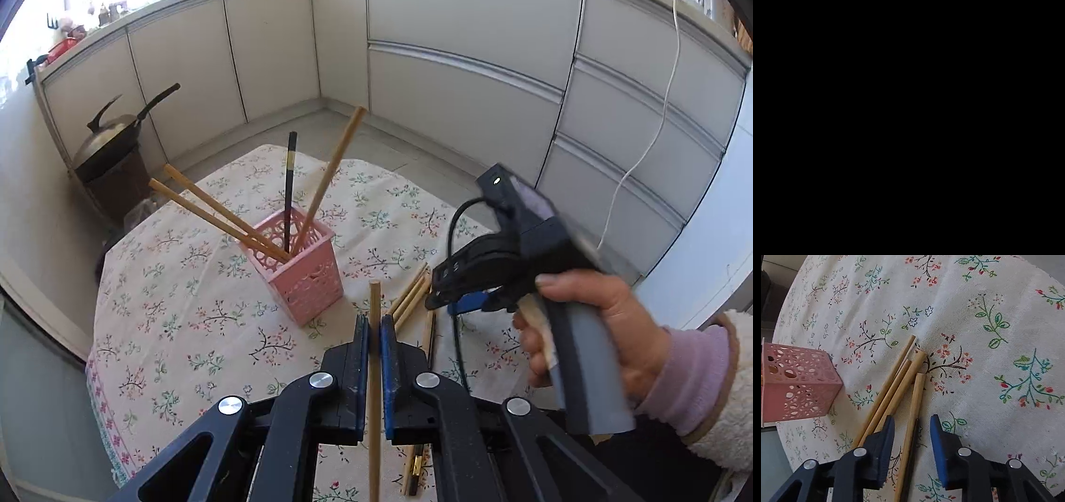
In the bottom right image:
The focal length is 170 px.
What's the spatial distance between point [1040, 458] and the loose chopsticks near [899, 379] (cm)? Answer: approx. 13.9 cm
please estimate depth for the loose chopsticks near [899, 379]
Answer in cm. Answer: approx. 15.0 cm
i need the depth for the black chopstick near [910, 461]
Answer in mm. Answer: approx. 145 mm
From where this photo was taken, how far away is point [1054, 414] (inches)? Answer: approx. 3.5 in
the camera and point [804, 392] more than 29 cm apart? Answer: no
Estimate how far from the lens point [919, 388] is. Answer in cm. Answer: approx. 13.8 cm
